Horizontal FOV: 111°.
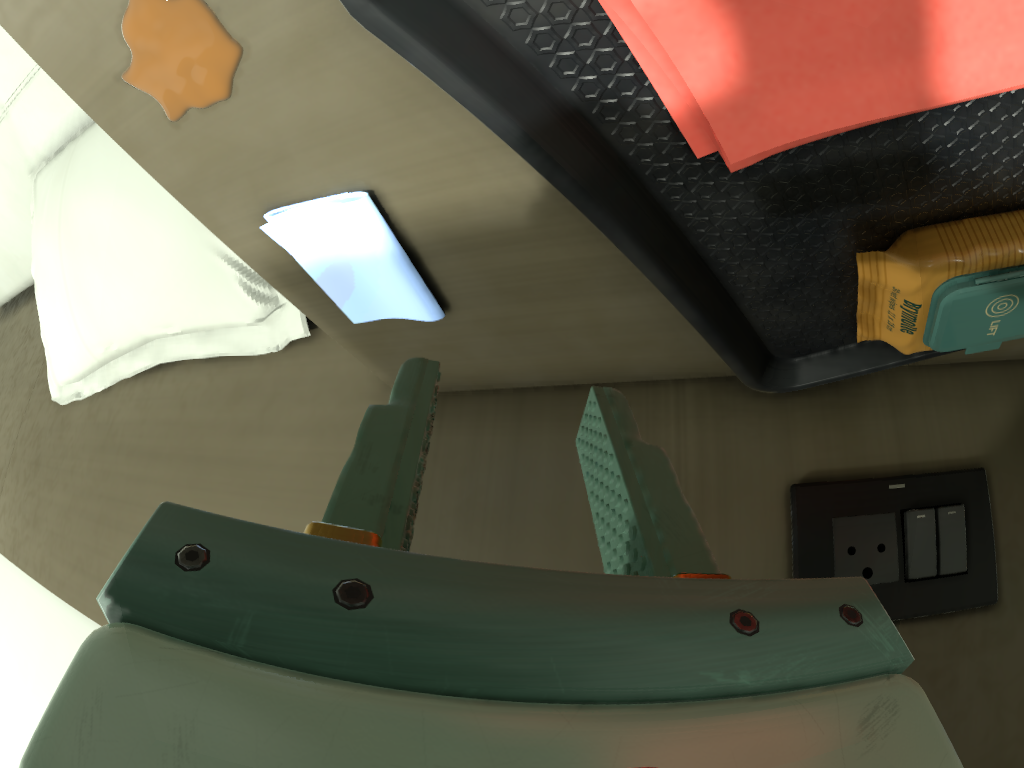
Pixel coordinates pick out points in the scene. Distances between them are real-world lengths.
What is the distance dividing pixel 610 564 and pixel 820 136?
162 mm

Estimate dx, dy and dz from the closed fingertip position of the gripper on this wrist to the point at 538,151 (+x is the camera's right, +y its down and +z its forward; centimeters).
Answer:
(1.0, -8.7, 1.9)

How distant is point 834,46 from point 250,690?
197 millimetres

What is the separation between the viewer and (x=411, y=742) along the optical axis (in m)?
0.04

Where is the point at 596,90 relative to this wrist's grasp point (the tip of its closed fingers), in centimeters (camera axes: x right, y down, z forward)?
(3.0, -10.8, 1.1)

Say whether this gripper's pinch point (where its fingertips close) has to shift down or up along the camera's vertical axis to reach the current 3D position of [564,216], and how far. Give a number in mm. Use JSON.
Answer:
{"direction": "up", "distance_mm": 82}

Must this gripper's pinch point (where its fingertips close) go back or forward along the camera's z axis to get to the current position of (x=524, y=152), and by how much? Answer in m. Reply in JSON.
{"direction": "forward", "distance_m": 0.020}

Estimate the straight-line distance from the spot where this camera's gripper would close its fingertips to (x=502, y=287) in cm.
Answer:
14.7

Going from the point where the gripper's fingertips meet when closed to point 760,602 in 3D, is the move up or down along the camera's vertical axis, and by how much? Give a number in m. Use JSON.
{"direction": "down", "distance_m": 0.026}

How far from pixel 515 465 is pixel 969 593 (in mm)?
334

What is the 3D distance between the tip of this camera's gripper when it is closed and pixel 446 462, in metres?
0.26

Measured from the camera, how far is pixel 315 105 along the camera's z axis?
0.587 feet

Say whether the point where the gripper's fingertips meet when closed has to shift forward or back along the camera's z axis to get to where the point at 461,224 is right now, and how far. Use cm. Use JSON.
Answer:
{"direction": "forward", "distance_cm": 8.9}

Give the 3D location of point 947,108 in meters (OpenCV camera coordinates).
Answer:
(0.164, -0.104, 0.130)

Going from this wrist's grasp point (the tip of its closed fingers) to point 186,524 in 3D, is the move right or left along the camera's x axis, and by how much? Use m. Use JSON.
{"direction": "left", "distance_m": 0.042}

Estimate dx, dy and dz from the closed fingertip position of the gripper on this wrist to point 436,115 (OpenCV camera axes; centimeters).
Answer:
(-2.9, -10.9, 3.1)

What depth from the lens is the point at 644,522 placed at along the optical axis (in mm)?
98

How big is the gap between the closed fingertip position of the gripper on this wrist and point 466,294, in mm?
157

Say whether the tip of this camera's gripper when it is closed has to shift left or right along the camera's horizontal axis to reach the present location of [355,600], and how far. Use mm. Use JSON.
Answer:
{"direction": "left", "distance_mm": 17}

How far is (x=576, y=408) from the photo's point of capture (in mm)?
385
